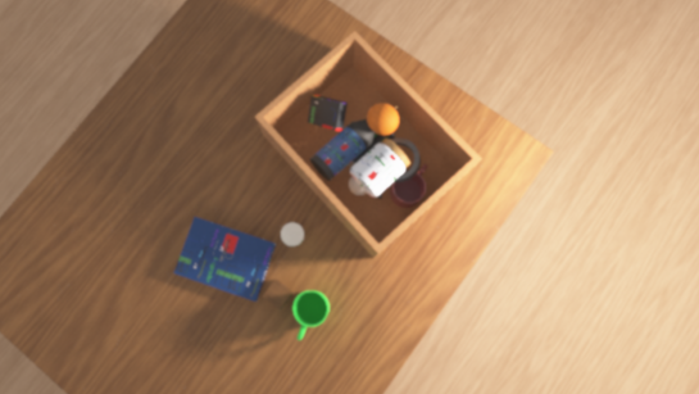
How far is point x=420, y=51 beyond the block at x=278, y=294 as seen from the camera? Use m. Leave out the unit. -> 0.97
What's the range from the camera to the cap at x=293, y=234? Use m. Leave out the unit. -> 1.45
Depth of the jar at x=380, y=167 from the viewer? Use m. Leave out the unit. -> 1.30
